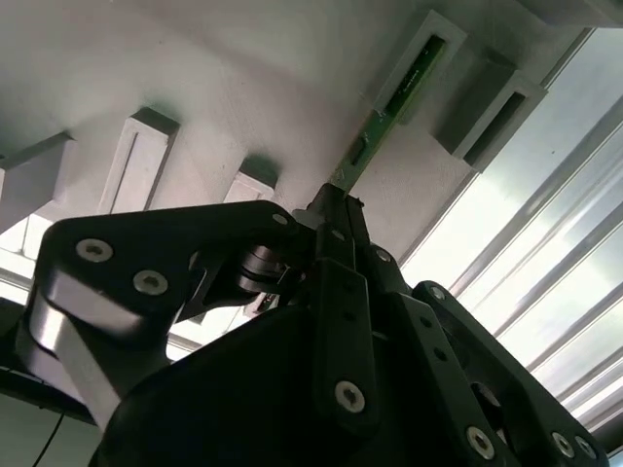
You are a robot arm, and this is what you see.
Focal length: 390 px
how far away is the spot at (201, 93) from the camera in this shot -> About 0.155m.
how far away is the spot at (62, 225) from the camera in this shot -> About 0.076m.
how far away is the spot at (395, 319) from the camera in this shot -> About 0.097m.
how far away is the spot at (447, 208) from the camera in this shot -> About 0.184m.
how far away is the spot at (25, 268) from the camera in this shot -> About 0.210m.
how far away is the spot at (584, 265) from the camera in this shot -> About 0.201m.
